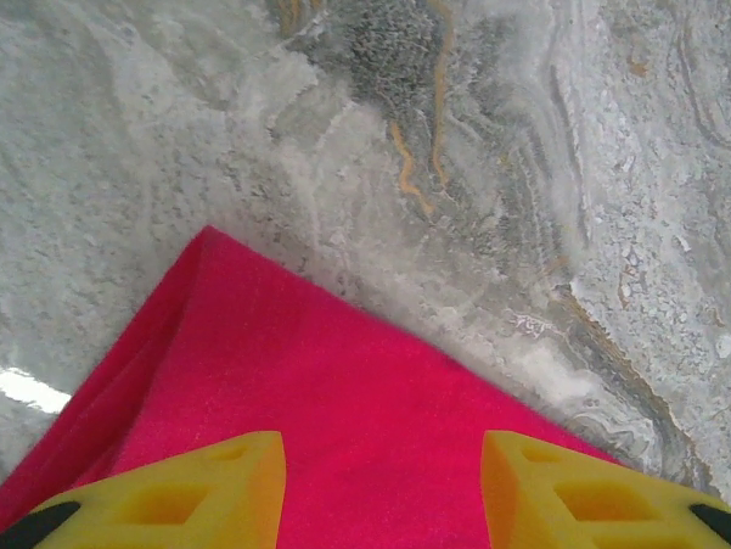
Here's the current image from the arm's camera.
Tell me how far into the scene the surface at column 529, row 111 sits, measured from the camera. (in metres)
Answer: Maybe 0.144m.
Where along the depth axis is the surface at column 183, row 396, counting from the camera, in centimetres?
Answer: Approximately 13.2cm.
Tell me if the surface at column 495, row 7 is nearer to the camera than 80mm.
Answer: No
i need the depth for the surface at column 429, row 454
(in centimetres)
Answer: About 16.3cm.
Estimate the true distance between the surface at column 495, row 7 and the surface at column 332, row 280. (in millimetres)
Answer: Around 90mm, point to point.
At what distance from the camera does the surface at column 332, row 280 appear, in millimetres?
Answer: 138mm.
